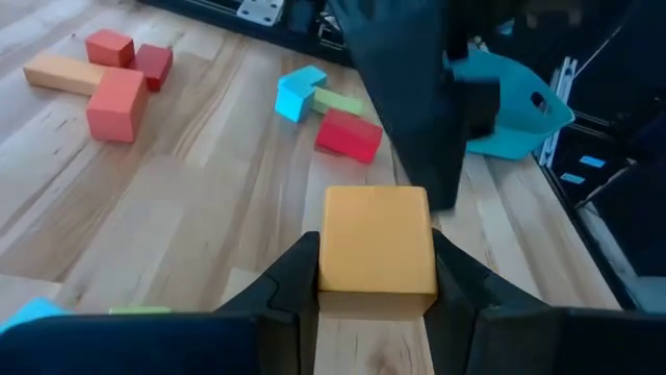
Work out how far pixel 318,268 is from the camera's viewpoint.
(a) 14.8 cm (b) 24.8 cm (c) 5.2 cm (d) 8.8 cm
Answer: d
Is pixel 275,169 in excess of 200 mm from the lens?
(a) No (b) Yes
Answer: b
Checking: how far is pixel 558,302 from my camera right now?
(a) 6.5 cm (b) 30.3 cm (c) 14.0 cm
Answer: b
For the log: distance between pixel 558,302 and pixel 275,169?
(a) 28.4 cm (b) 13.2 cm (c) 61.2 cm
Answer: a
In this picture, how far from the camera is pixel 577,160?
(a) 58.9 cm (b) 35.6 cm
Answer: a
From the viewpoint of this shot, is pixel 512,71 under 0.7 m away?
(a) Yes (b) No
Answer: a
